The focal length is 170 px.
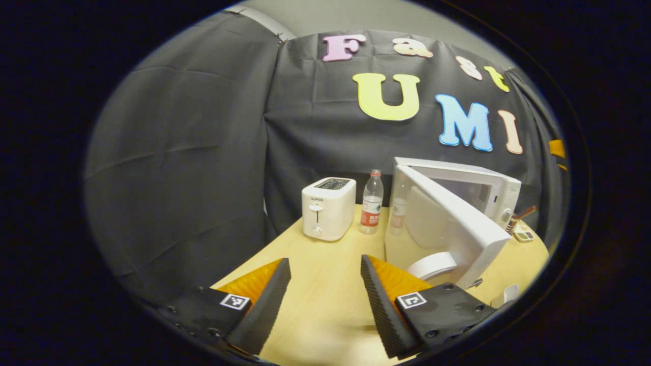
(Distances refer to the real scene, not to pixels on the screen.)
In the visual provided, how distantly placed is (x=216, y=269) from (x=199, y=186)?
456mm

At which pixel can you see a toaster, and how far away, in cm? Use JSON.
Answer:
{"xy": [328, 209], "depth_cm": 45.0}

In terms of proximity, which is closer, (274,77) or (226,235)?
(226,235)

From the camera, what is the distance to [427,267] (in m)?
0.115

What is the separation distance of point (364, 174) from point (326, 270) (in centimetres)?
53.7

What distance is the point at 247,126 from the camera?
2.213 feet

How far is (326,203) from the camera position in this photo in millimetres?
446

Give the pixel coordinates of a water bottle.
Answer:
[372,202]

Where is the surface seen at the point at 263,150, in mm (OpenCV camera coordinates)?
(-331, -214, 789)

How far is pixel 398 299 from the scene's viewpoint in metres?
0.061

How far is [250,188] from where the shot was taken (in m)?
0.745

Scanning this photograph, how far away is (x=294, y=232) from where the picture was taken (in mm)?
543

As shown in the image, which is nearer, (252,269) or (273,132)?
(252,269)

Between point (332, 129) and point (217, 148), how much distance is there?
53.8cm

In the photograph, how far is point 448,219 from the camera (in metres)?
0.138

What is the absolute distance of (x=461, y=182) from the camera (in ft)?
1.048

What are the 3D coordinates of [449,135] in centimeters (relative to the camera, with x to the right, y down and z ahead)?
(61.6, -28.8, 60.5)

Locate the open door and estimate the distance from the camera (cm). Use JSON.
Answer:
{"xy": [452, 223], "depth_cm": 12.7}

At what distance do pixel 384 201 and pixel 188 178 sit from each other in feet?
2.865

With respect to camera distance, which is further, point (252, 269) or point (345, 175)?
point (345, 175)
